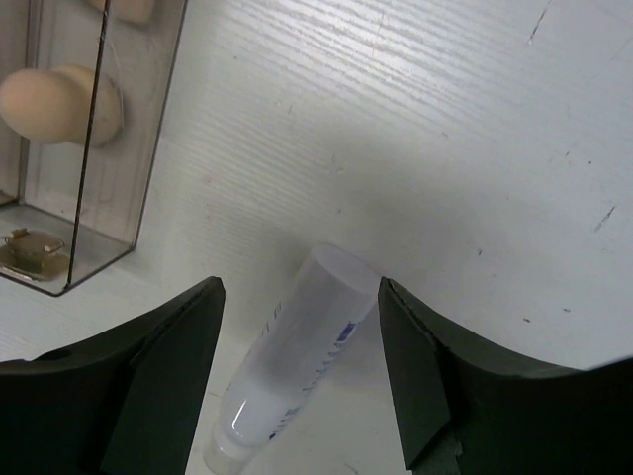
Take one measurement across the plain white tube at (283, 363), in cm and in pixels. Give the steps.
Real span ≈ 4.2 cm
Edge pixels: (253, 344), (316, 385)
Apparent span = √((316 - 253)² + (385 - 344)²) = 75 px
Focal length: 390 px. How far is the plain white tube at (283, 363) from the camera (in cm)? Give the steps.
Distance = focal length · real span / apparent span = 390 · 4.2 / 75 = 21.8 cm
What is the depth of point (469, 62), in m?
0.185
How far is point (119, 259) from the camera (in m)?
0.244
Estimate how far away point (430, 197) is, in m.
0.208
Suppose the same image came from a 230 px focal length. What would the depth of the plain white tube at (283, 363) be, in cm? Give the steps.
Distance = focal length · real span / apparent span = 230 · 4.2 / 75 = 12.9 cm
